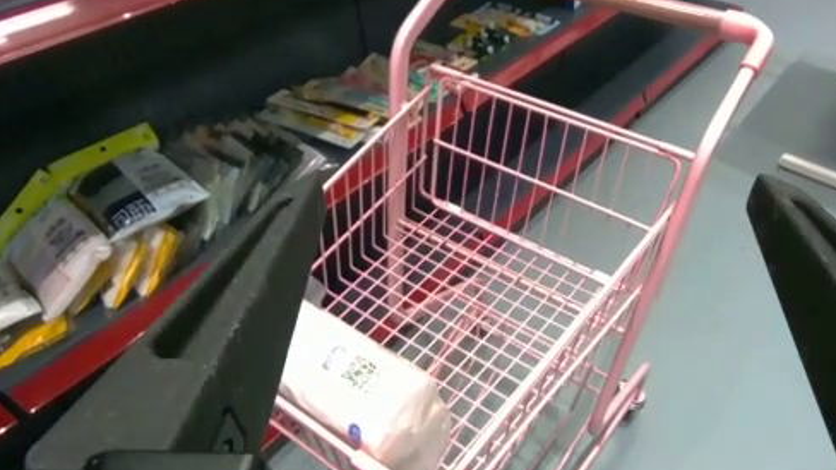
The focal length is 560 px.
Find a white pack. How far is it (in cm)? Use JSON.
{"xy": [364, 395], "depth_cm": 43.9}
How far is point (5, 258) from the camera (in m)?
0.849
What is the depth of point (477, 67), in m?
1.272
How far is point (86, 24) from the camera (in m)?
0.607
